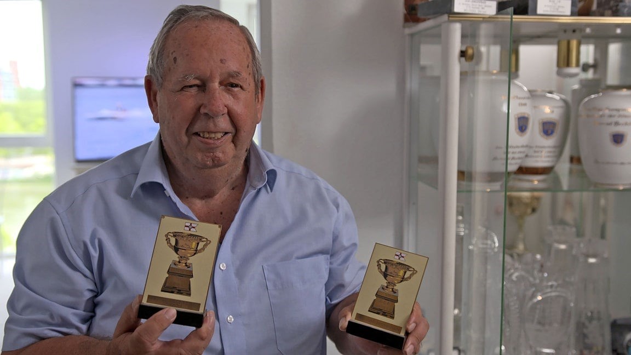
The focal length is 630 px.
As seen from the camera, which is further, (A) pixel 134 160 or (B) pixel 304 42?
(B) pixel 304 42

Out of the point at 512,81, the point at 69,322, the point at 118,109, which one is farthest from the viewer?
the point at 118,109

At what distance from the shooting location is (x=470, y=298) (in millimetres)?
1484

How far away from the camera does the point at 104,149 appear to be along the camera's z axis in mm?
5586

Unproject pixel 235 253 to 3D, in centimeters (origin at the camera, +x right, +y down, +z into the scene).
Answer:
(-16, 16, 129)

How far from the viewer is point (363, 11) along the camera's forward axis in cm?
173

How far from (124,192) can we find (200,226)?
31 cm

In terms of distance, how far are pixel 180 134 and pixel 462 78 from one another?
638mm

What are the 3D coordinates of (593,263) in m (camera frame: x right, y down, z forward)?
(0.79, 0.24, 1.78)

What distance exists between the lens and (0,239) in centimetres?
545

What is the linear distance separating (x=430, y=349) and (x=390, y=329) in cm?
52

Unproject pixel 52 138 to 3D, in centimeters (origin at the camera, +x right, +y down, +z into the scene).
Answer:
(-248, -37, 592)

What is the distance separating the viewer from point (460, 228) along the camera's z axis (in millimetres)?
1481

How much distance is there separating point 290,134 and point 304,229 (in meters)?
0.45

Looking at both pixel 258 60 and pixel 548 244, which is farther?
pixel 548 244

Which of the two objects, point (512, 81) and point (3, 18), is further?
point (3, 18)

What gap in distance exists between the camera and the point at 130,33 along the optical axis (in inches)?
220

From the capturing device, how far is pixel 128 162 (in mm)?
1325

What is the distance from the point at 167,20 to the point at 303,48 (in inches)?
21.1

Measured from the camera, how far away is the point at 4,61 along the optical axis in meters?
5.89

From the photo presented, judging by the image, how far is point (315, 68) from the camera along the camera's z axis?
173 centimetres

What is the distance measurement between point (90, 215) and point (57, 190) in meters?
0.09

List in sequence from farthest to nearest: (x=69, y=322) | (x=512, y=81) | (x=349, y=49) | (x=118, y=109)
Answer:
(x=118, y=109), (x=349, y=49), (x=512, y=81), (x=69, y=322)
